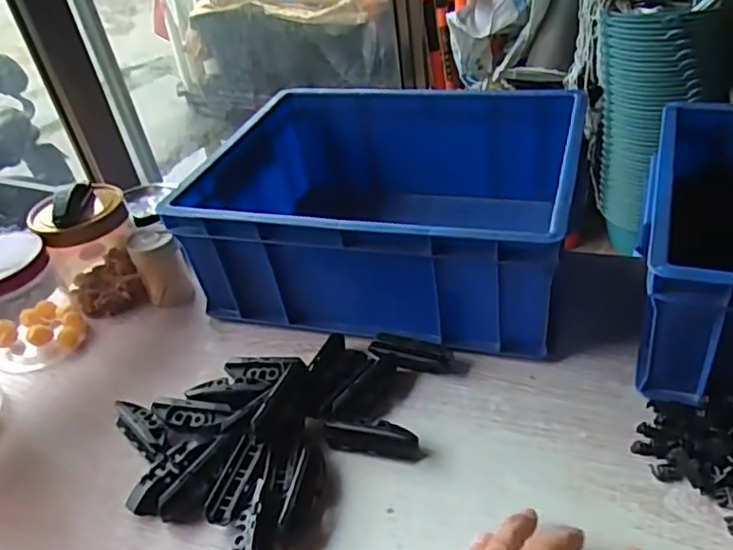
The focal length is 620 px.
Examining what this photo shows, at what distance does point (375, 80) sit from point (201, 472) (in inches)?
66.09

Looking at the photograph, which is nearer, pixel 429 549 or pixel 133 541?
pixel 429 549

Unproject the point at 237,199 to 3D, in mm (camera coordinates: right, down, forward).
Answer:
(-128, -75, 629)

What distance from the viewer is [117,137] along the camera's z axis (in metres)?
0.905

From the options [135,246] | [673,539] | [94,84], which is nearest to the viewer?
[673,539]

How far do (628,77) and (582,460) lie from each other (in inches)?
49.79

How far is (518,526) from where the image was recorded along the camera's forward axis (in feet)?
1.203

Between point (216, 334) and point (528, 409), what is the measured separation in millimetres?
297

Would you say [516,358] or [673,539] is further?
[516,358]

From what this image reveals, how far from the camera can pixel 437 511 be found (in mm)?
414

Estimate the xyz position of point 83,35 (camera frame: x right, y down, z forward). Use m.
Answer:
(-0.372, -0.316, 0.843)

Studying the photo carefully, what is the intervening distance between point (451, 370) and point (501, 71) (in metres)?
1.436

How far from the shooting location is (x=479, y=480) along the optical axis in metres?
0.425

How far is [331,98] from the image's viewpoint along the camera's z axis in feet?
2.301

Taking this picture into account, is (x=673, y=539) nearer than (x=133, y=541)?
Yes

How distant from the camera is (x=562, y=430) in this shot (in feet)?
1.474

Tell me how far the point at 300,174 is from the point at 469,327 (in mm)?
337

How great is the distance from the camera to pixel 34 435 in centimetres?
53.2

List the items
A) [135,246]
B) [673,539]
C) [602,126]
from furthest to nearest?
[602,126] → [135,246] → [673,539]

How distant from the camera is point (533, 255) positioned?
439mm

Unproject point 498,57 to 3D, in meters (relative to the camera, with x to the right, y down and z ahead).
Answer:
(0.393, -0.647, 1.824)

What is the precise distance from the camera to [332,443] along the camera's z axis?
0.467m

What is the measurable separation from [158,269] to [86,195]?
99 mm
